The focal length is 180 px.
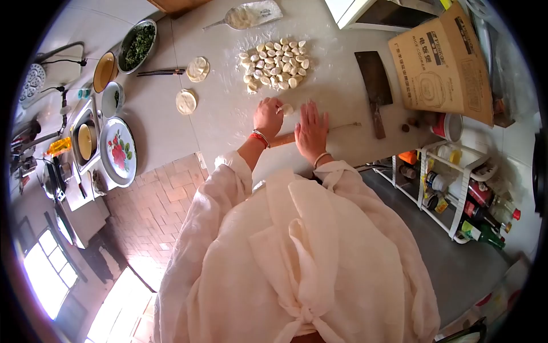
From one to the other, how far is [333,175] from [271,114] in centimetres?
21.7

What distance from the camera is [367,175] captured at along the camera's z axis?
4.073 ft

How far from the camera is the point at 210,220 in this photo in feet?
0.876

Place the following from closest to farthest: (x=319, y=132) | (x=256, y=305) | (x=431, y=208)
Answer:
(x=256, y=305)
(x=319, y=132)
(x=431, y=208)

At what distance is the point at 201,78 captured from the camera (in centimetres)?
46.7

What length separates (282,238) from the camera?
0.194 metres

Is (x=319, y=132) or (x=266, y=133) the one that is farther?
(x=319, y=132)

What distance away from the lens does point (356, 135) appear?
51.3 centimetres

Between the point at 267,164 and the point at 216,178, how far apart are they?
233 millimetres

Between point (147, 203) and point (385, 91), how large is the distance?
2.132m

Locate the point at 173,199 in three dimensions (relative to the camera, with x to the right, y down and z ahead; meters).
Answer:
(-0.976, 0.249, 1.407)

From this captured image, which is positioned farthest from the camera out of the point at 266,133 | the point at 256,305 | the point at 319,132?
the point at 319,132

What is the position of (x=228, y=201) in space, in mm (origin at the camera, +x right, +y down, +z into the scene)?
(-98, 56, 329)

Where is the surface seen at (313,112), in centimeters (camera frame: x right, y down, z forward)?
(9.9, -17.3, 47.6)

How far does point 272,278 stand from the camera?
162mm

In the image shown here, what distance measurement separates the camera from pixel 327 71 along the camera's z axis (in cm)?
46.1

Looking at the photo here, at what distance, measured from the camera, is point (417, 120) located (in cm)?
47.8

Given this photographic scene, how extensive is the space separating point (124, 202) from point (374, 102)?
2487 mm

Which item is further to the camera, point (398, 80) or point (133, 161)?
point (133, 161)

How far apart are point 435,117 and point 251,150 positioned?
66.5 cm

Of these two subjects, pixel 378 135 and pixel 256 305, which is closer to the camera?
pixel 256 305

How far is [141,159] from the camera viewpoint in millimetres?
543

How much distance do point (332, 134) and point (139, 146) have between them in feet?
2.342
